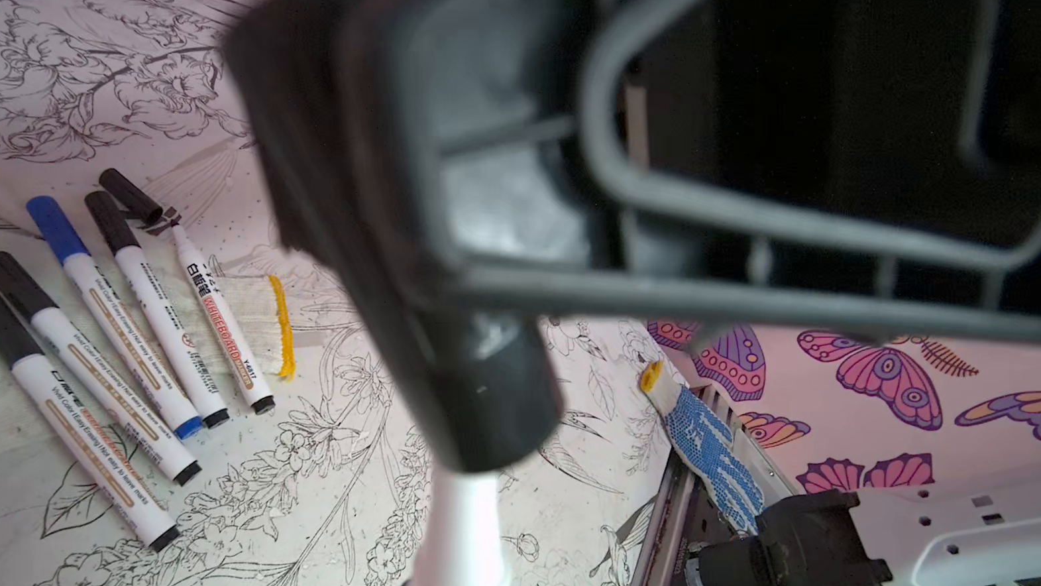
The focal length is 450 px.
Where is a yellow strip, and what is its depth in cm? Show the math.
Position in the image: (277, 288)
Endpoints: (278, 278), (287, 379)
Apparent size = sqrt((287 - 278)**2 + (379 - 278)**2) = 101 px
True size ~ 6.7 cm
Depth = focal length * true size / apparent size = 450 * 6.7 / 101 = 29.9 cm
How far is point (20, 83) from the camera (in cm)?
27.7
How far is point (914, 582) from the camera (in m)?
0.29
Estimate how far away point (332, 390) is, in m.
0.31
